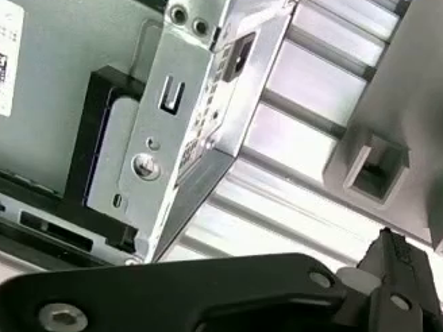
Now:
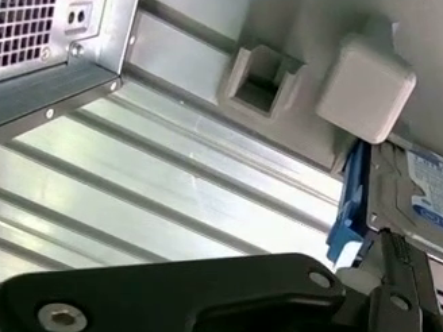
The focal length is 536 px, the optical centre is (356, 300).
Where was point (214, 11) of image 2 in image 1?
[325, 101]
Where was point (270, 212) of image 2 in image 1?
hidden
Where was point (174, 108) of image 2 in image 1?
[281, 184]
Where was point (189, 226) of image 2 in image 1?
hidden
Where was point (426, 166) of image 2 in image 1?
out of view
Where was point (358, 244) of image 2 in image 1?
out of view
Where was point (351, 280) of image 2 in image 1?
on the gripper
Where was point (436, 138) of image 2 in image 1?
out of view
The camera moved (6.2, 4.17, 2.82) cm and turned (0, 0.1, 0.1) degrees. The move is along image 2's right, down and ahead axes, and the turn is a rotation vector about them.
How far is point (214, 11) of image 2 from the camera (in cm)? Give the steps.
Match in image 1: (325, 101)
Lens distortion: small
With the camera's turn undone = (325, 101) rotated by (0, -0.1, -0.1) degrees = (324, 101)
Disparity in x = 324 - 214 = 110 px
Pixels from centre = 324 - 356 = -32 px
Depth = (focal length * move right - pixels from centre * move ahead) / disparity = (536 * 6.2 - (-32) * 2.82) / 110 = (3323.2 - (-90.24)) / 110 = 3413.44 / 110 = 31.0 cm
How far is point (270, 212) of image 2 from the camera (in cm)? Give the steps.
Match in image 1: hidden, so can't triangulate
Depth ~ 36.6 cm
